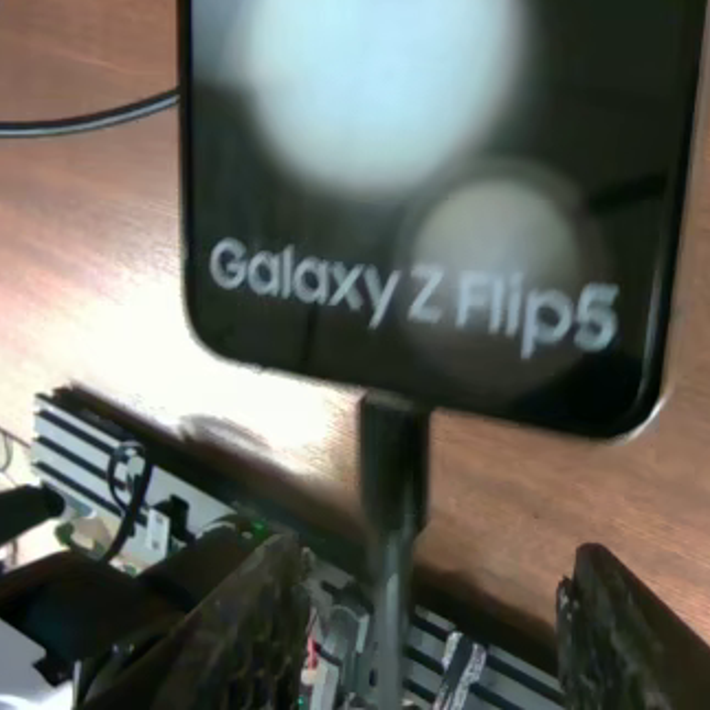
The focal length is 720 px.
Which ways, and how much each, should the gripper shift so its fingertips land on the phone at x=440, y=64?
Estimate: 0.0 centimeters to the left, 6.3 centimeters up and 1.5 centimeters forward.
